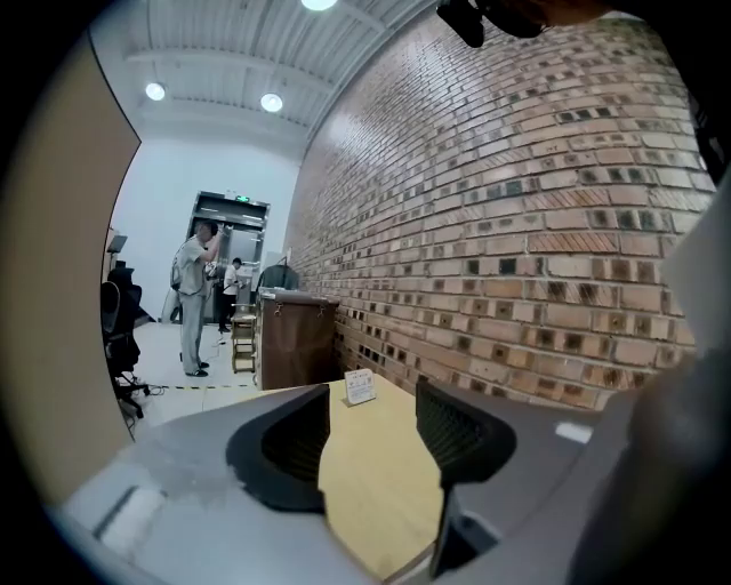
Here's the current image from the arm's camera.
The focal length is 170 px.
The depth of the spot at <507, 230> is 39 centimeters.
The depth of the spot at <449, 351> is 52 centimeters.
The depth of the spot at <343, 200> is 130 centimeters.
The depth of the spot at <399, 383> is 69 centimeters.
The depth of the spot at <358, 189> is 111 centimeters.
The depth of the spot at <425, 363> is 59 centimeters.
